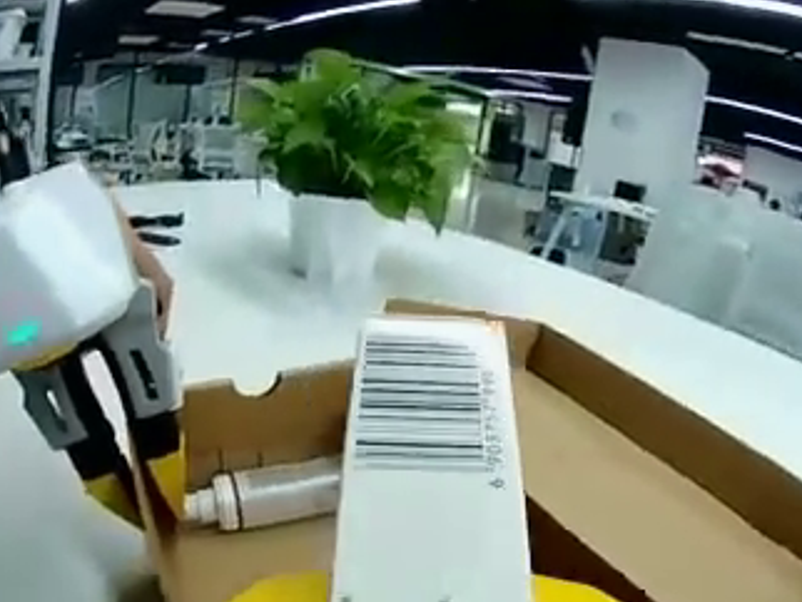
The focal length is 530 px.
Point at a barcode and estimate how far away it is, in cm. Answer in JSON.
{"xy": [419, 406], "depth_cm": 8.8}
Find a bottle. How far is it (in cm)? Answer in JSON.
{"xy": [252, 498], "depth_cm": 29.0}
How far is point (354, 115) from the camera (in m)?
0.66
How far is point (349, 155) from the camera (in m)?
0.67
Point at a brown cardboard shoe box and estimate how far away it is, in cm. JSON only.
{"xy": [740, 568], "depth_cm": 20.5}
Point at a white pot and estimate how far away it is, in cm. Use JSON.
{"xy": [334, 232], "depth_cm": 73.6}
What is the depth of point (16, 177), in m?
0.15
